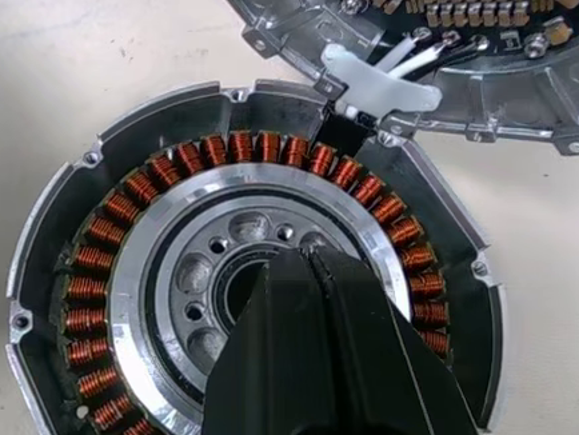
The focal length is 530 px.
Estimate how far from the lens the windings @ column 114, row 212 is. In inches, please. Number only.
4.2
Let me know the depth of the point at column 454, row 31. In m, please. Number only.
0.096
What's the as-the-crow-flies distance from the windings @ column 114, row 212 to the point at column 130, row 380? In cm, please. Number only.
3.4
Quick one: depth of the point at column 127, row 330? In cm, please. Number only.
9.8
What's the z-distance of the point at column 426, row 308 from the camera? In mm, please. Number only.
112
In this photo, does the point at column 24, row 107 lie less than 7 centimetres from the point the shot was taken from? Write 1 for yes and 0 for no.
0
